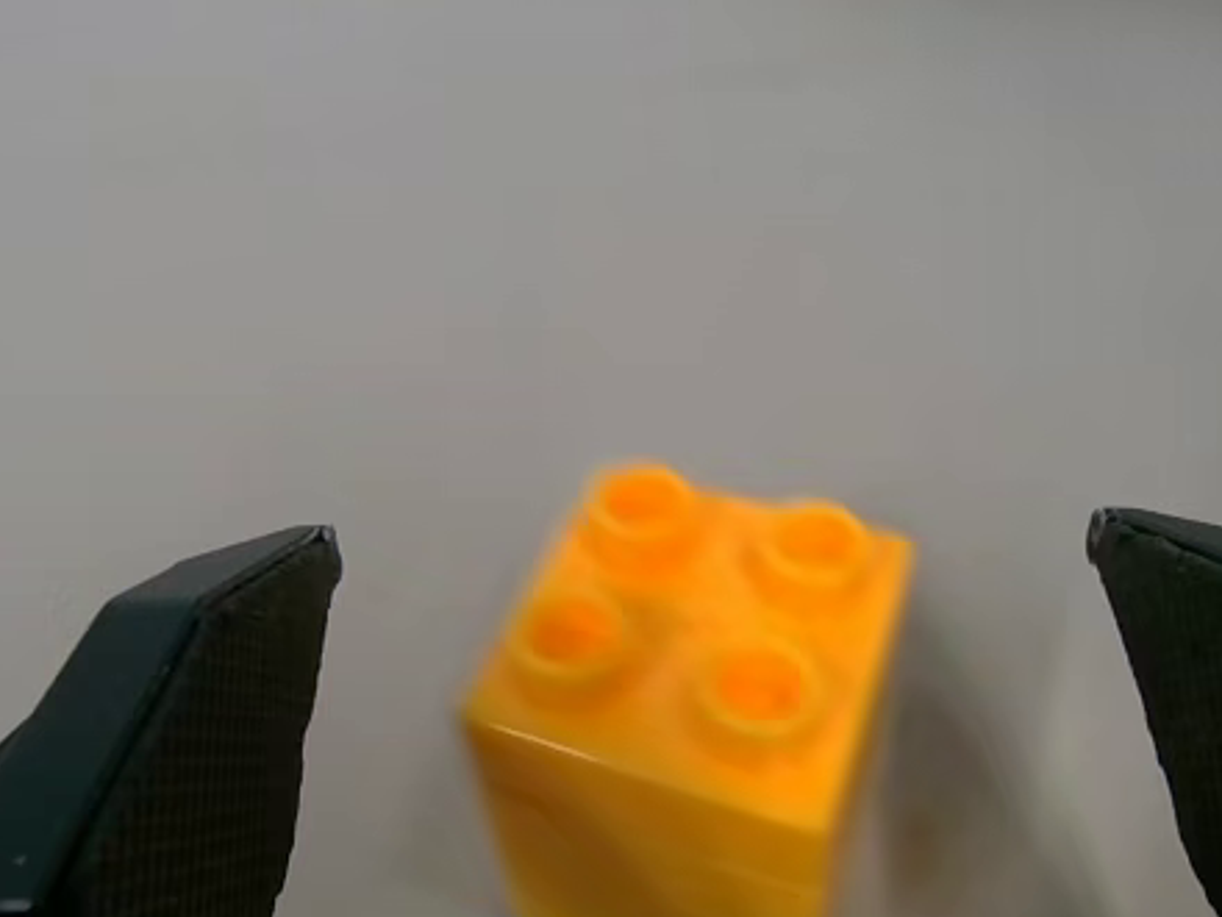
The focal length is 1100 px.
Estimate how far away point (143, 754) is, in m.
0.06
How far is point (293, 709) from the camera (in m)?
0.09
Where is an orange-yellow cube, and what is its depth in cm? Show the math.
Pixel: (667, 712)
Endpoints: (474, 685), (856, 773)
Apparent span = √((856 - 474)² + (773 - 685)²) = 392 px
Real span ≈ 3.3 cm
Distance from the camera = focal length × real span / apparent span = 1100 × 3.3 / 392 = 9.3 cm
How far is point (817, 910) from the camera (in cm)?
9.4
